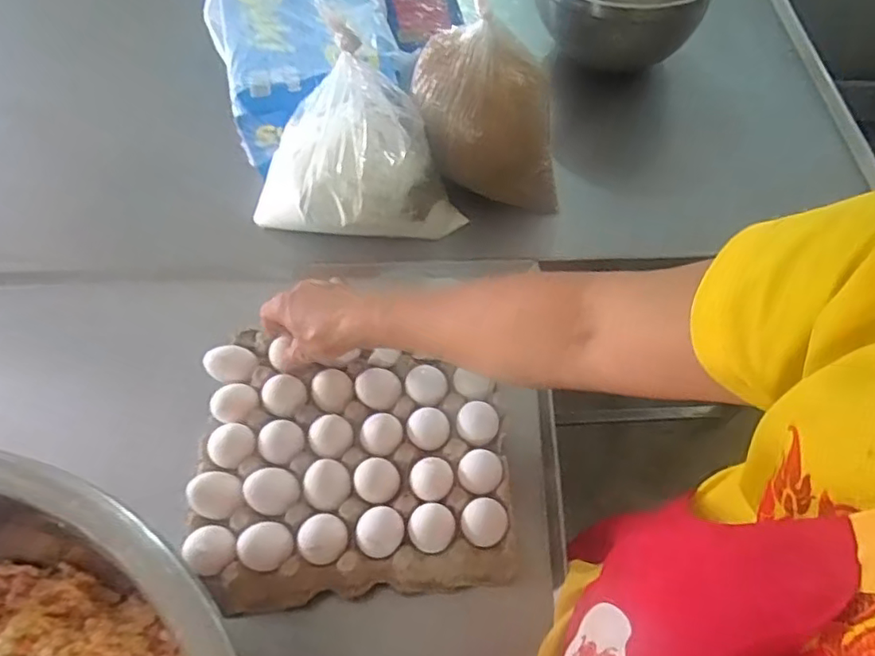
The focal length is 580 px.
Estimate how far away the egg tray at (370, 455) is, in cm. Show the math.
Edge pixels: (186, 487), (509, 487)
Actual span ≈ 31.8 cm
Apparent span = 509 − 186 = 323 px
Distance = focal length × actual span ÷ apparent span = 580 × 31.8 ÷ 323 = 57.1 cm
